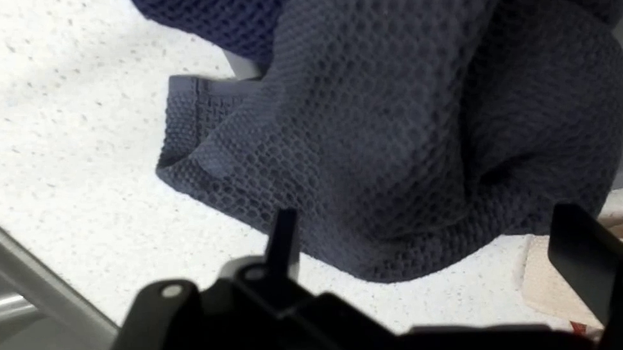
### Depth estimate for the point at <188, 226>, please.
31.6cm.

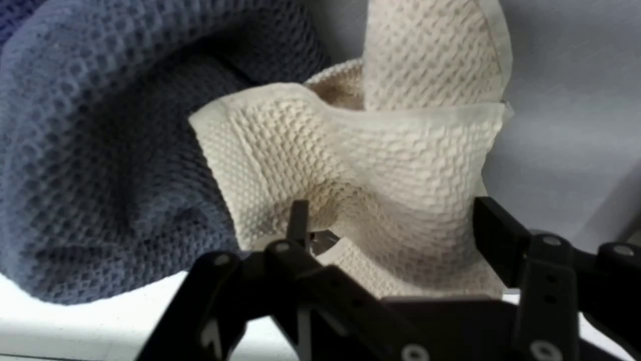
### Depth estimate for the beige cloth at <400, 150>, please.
12.9cm.

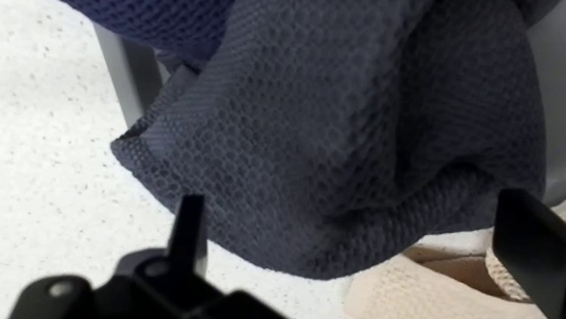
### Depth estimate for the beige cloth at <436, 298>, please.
33.1cm.

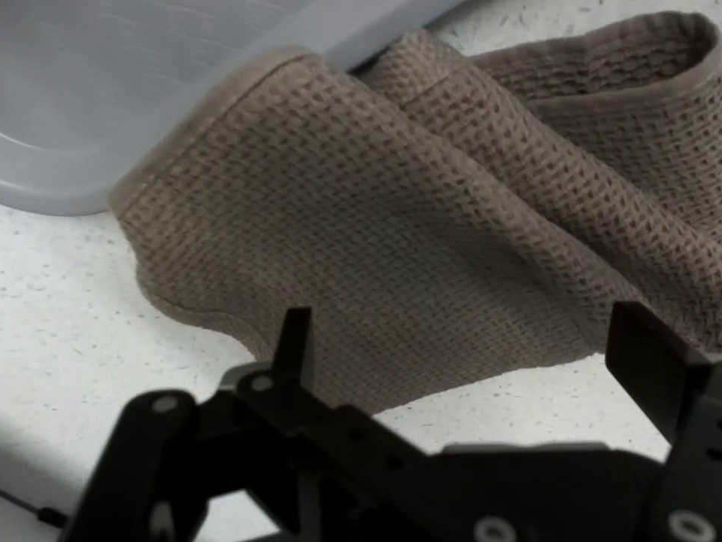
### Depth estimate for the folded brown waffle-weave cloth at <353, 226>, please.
18.7cm.

